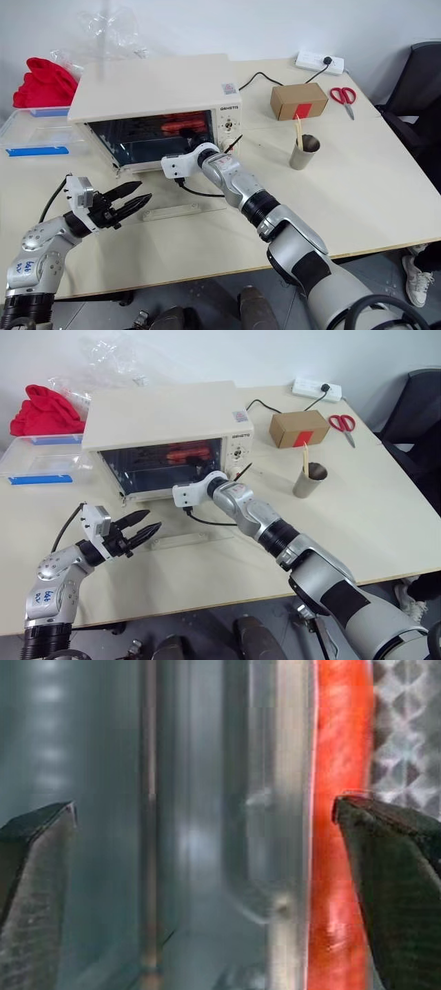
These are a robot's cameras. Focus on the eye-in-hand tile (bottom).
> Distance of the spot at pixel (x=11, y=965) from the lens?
Depth: 6.6 centimeters.
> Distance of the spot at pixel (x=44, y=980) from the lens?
Depth: 7.9 centimeters.
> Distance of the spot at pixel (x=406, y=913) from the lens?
Depth: 8.2 centimeters.
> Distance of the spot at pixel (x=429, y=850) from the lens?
Depth: 7.7 centimeters.
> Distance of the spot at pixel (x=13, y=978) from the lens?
Depth: 6.6 centimeters.
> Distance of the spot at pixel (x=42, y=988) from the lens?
Depth: 7.8 centimeters.
